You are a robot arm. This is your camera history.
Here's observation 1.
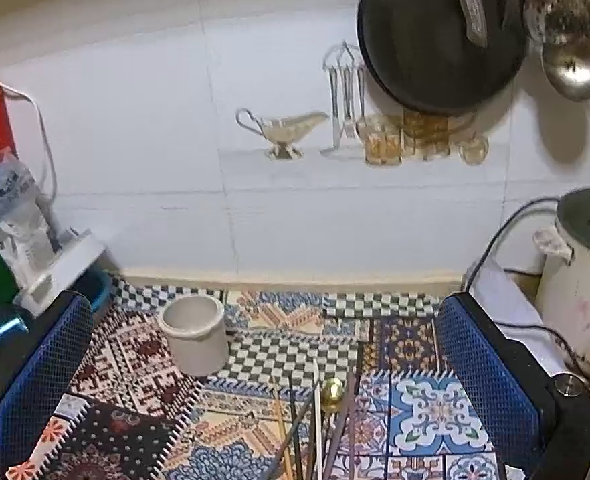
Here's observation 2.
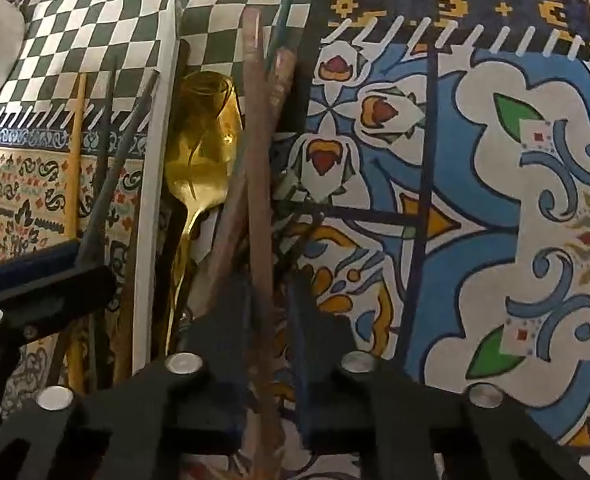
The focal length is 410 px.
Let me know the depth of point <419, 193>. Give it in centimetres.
12.2 cm
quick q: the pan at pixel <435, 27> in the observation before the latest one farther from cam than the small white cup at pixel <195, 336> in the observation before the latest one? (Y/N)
N
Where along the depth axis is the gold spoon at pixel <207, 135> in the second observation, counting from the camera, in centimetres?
13.5 cm
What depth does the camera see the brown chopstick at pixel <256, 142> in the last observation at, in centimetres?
12.0 cm
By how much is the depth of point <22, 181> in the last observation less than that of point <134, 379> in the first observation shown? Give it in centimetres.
37.8 cm
